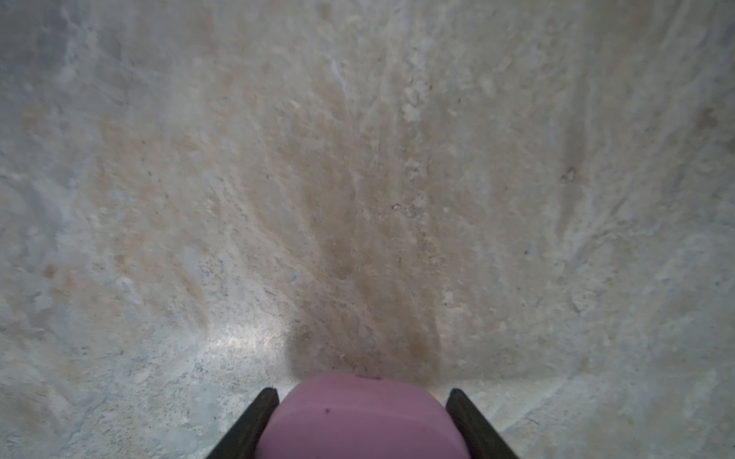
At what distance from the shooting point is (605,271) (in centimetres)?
9.8

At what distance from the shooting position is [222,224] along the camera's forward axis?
0.09 metres

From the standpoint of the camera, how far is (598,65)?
0.284 feet

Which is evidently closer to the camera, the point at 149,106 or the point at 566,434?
the point at 149,106

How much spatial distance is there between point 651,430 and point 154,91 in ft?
0.72

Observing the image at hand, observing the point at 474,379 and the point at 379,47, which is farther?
the point at 474,379

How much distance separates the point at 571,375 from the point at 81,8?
199mm

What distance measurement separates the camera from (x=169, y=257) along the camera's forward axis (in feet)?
0.30

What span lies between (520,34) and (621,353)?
0.11 m

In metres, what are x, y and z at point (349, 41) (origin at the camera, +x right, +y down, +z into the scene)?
(-0.006, -0.051, 0.083)

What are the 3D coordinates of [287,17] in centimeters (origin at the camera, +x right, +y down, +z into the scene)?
(-2.3, -5.6, 8.1)

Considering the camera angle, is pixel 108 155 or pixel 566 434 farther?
pixel 566 434

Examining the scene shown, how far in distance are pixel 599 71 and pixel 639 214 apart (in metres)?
0.05

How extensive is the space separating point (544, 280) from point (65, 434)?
20.3cm

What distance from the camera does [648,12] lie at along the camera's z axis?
3.33 inches

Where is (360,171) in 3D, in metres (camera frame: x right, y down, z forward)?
(-0.003, -0.017, 0.089)

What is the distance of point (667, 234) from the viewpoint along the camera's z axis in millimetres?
96

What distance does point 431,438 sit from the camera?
0.07 meters

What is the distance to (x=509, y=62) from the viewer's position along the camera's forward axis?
0.09 metres

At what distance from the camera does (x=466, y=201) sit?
9.2 cm

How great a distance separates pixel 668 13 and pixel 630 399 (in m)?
0.12
